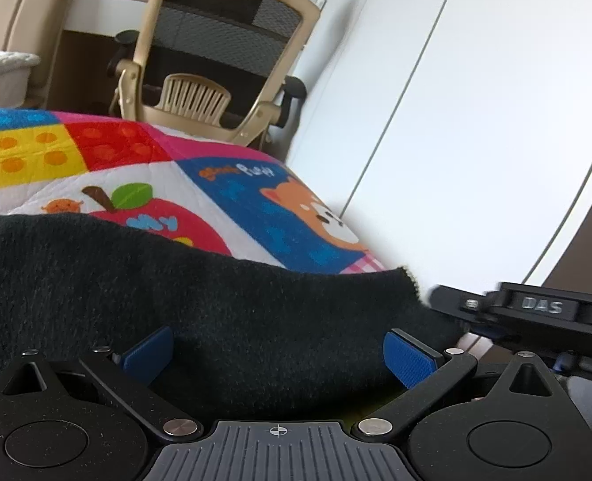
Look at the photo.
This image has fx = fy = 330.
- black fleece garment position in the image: (108, 294)
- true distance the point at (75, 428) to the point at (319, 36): 121.7 cm
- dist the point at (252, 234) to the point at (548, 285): 30.3 cm
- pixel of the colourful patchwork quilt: (108, 171)
